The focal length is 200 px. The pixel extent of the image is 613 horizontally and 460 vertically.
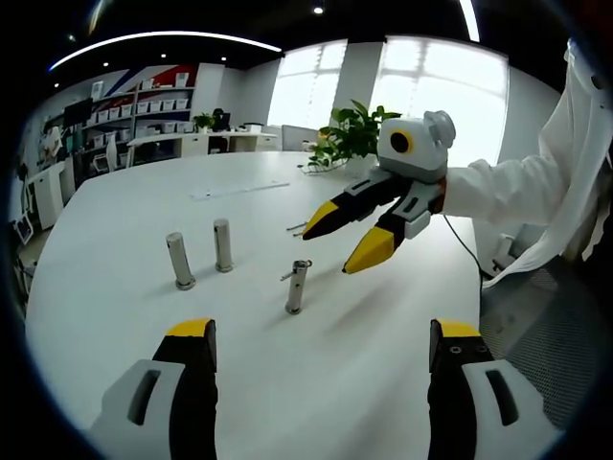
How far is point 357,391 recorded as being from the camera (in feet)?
0.45

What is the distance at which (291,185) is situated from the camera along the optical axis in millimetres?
602

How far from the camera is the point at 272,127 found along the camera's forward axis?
3.69m

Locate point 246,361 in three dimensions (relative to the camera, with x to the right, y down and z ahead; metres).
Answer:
(-0.063, 0.112, 0.143)

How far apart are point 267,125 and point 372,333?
4521mm

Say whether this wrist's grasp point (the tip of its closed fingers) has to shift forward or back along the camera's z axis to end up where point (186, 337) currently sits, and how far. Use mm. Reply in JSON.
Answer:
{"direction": "back", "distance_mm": 45}

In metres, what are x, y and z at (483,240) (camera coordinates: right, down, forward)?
(1.893, 0.073, 1.778)

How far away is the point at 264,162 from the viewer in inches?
33.44

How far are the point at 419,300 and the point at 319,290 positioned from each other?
14.4cm

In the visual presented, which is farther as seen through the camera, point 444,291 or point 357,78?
point 357,78

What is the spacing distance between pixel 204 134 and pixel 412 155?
2.95m

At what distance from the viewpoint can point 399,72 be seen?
1883 millimetres

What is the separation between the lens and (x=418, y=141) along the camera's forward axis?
0.550 feet

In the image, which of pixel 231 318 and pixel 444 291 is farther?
pixel 444 291

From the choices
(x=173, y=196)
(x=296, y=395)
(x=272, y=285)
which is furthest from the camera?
(x=173, y=196)

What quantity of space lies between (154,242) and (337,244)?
12.19 inches

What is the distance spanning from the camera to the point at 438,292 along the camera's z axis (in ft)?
0.90

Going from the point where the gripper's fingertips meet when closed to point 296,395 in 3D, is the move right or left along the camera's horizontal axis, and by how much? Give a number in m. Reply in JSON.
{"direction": "left", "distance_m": 0.022}

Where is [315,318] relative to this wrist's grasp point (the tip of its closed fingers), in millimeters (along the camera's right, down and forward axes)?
(-7, 33, 89)

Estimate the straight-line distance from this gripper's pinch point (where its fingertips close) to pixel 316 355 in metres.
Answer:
0.07

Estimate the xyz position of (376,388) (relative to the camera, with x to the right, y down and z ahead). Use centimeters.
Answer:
(5.2, 14.0, 13.8)

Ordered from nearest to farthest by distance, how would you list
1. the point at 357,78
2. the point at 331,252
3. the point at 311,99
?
the point at 331,252 < the point at 357,78 < the point at 311,99

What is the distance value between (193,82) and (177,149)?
9.065 ft

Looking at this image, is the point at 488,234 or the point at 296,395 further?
the point at 488,234

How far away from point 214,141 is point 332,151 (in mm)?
3583

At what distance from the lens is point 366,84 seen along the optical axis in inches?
86.98

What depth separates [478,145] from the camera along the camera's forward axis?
1.60 m
